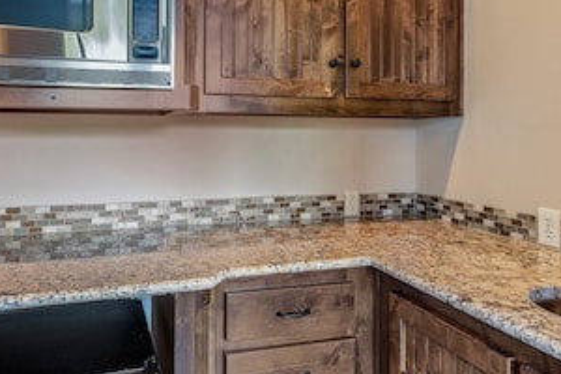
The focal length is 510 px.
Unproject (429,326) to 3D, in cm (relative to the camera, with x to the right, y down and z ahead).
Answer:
(38, 37, 145)

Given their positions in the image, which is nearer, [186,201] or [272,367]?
[272,367]

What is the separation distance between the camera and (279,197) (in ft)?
7.31

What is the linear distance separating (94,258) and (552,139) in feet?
4.98

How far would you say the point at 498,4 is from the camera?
77.1 inches

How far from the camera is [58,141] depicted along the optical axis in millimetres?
1857

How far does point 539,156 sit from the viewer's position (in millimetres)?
1852

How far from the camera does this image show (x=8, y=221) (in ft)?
5.87

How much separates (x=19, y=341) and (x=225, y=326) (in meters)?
0.60

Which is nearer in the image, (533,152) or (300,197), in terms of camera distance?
(533,152)

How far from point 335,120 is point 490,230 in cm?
76

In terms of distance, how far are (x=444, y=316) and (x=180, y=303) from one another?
69 centimetres

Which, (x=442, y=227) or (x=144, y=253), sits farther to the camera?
(x=442, y=227)

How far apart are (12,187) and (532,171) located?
6.06ft

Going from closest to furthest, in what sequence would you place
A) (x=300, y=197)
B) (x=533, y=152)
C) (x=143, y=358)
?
(x=143, y=358) → (x=533, y=152) → (x=300, y=197)

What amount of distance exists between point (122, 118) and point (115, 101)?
477 mm

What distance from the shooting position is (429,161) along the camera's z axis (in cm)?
240

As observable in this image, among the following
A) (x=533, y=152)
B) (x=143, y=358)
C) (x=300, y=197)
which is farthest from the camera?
(x=300, y=197)

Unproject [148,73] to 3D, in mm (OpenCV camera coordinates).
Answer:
(-407, -346, 1513)

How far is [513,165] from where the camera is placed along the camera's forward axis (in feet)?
6.43

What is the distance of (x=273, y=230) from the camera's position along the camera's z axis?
2.03m

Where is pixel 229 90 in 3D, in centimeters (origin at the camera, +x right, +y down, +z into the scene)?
(-19, -34, 176)

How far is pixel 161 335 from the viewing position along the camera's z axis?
5.35 feet
